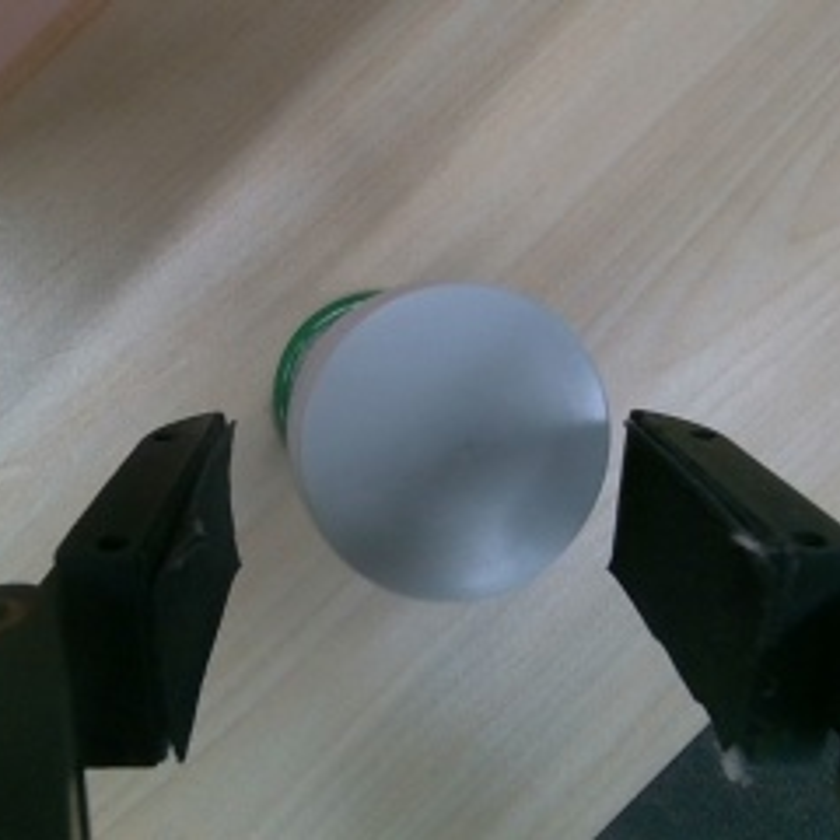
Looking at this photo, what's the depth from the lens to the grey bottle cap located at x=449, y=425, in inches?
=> 3.7 in
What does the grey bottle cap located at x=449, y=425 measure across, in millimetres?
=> 40 mm
